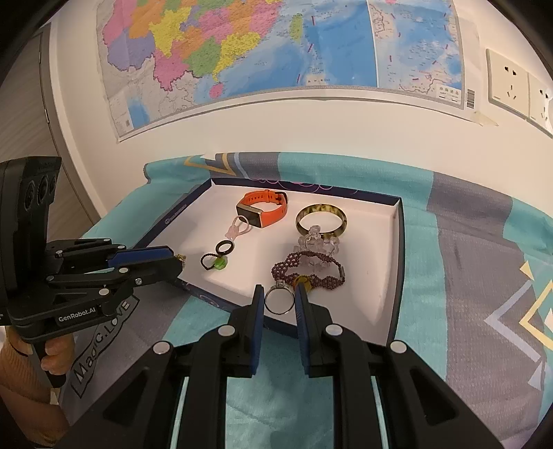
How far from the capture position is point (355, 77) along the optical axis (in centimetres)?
21.8

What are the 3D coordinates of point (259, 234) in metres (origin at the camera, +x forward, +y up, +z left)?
(0.258, 0.006, 0.023)

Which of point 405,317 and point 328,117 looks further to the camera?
point 328,117

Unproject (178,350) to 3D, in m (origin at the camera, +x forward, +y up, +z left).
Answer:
(0.070, -0.045, 0.040)

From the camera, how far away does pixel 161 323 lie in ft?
0.601

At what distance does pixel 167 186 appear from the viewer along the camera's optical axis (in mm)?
441

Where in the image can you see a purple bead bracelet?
[311,269]

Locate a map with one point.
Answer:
(259,52)

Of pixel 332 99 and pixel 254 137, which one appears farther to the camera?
pixel 254 137

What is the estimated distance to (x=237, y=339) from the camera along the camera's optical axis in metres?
0.077

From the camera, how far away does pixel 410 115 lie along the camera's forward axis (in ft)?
0.715

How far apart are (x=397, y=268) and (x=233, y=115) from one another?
359mm

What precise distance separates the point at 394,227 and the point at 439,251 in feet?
0.211

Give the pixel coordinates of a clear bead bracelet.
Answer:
(316,247)

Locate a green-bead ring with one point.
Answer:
(215, 263)

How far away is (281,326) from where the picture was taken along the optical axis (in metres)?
0.151

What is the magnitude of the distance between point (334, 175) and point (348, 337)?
11.22 inches

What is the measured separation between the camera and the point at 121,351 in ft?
0.513

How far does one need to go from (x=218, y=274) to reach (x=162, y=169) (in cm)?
41.8

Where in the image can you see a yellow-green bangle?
(321, 216)

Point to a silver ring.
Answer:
(279, 301)

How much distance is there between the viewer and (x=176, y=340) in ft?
0.553

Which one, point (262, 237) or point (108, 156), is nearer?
point (262, 237)
